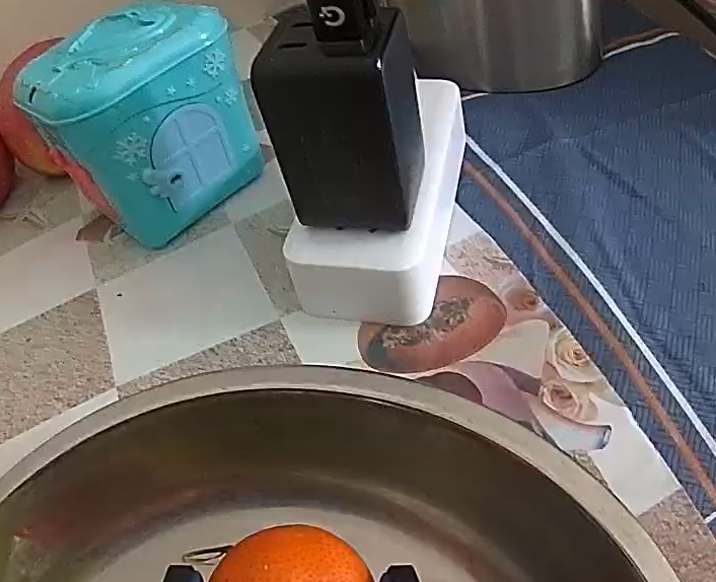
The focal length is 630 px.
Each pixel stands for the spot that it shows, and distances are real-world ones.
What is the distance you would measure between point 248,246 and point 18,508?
137 millimetres

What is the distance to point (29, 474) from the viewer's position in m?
0.160

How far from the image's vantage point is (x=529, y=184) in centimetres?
25.1

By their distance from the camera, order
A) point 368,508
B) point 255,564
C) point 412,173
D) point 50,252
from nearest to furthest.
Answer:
1. point 255,564
2. point 368,508
3. point 412,173
4. point 50,252

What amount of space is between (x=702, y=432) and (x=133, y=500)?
0.179 meters

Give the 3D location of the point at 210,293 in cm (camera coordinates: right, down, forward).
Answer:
(-5.7, 0.0, 23.9)

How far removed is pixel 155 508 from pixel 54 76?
169mm

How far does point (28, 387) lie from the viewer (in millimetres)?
221

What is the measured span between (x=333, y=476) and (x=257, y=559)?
0.067 m

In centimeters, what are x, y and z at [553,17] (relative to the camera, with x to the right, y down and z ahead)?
(9.8, -14.0, 28.0)

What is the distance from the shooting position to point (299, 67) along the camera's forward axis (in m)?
0.160

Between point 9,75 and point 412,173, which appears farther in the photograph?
point 9,75

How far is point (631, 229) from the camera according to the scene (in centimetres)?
22.9

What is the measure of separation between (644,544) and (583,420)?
0.198 feet

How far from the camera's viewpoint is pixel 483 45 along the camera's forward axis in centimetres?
29.2

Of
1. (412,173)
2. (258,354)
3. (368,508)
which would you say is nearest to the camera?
(368,508)

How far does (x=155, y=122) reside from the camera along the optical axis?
8.76 inches

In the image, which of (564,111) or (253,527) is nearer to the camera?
(253,527)

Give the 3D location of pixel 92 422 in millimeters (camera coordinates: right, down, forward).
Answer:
(-78, 37, 168)

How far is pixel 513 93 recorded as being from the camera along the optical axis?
298 mm

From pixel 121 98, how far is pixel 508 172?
0.155 meters

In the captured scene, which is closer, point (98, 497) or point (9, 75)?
point (98, 497)

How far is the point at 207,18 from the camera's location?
0.729 ft
